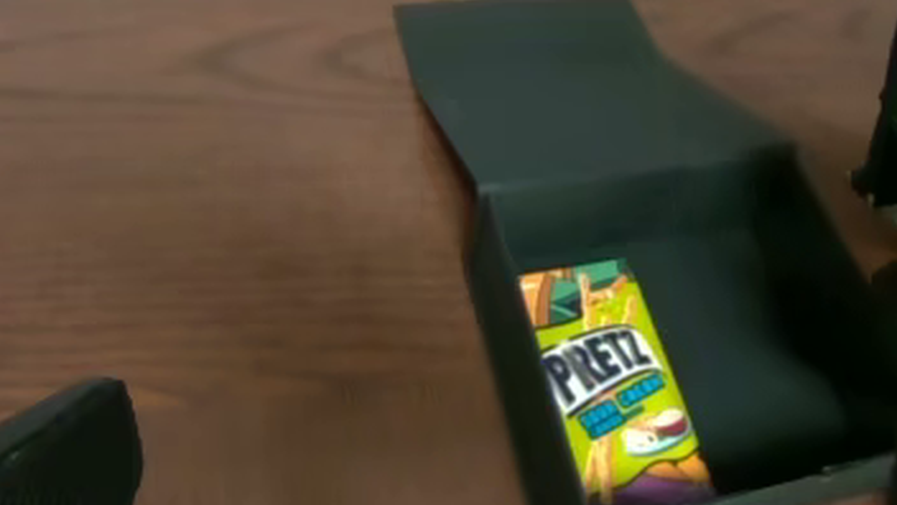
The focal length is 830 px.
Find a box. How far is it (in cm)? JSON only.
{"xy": [625, 169], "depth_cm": 48.0}
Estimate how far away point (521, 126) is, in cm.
53.2
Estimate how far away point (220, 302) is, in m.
0.47
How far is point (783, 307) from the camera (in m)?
0.52
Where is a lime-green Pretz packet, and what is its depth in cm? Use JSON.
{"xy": [610, 376], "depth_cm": 46.2}
